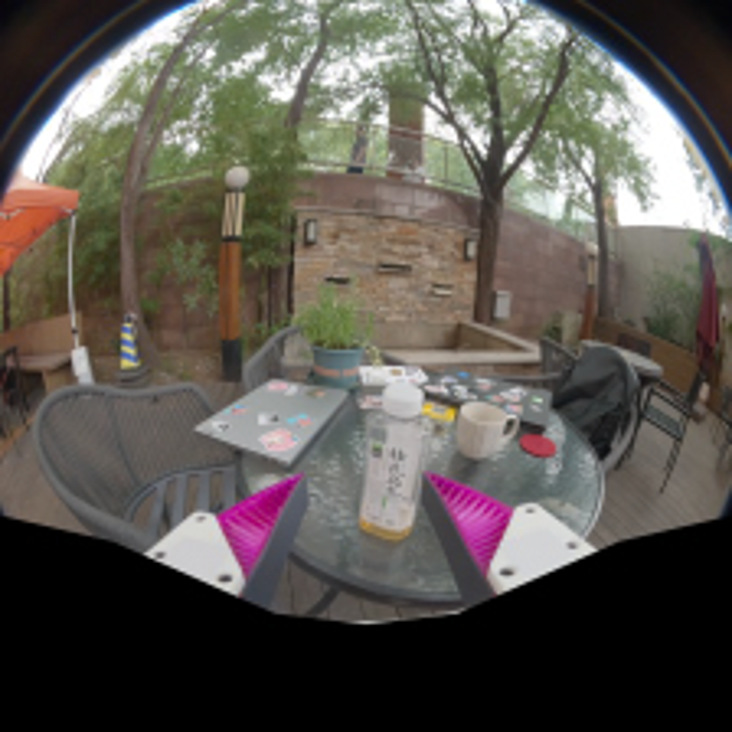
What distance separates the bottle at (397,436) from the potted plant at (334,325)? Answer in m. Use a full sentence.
In the real scene, the bottle at (397,436) and the potted plant at (334,325) are separated by 0.47m, point to point.
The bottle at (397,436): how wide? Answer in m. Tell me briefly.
Width-wise, the bottle at (397,436) comes in at 0.06m.
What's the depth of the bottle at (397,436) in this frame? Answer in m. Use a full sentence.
From the viewpoint of this photo, the bottle at (397,436) is 0.28m away.
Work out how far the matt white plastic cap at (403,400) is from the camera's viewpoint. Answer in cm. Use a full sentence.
The matt white plastic cap at (403,400) lies at roughly 26cm from the camera.
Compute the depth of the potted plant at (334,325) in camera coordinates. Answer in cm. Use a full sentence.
The estimated depth of the potted plant at (334,325) from the camera is 70cm.
